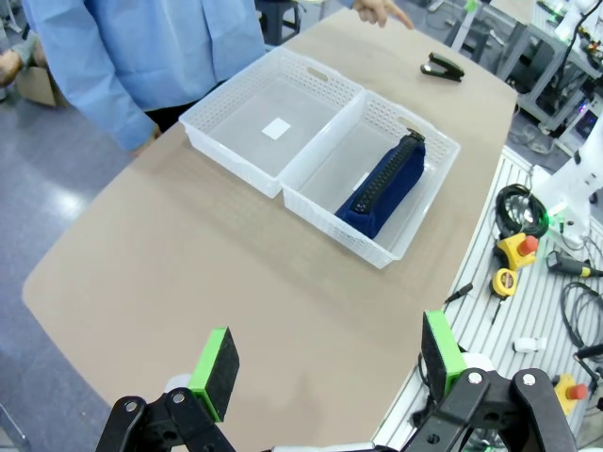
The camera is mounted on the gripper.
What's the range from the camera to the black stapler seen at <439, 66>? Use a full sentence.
The black stapler seen at <439, 66> appears at a camera distance of 81.4 centimetres.
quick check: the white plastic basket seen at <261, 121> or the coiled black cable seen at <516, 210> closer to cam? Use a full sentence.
Comparing the white plastic basket seen at <261, 121> with the coiled black cable seen at <516, 210>, the nearer to the camera is the white plastic basket.
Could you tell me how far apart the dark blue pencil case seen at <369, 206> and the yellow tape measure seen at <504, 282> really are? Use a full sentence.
The segment joining the dark blue pencil case seen at <369, 206> and the yellow tape measure seen at <504, 282> has a length of 41.9 centimetres.
